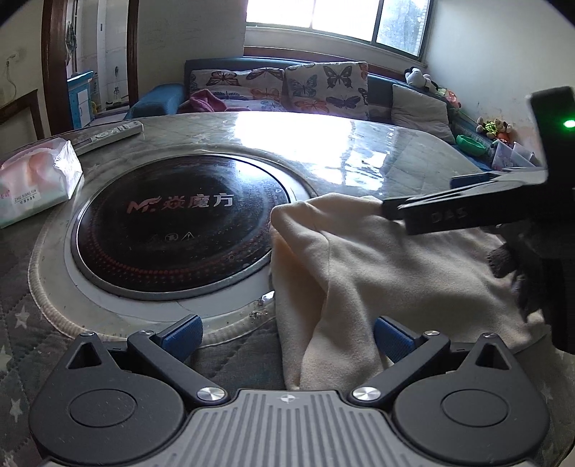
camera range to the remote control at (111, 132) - 33.9 centimetres
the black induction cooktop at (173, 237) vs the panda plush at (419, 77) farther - The panda plush
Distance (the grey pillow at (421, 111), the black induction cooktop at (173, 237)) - 220.1 centimetres
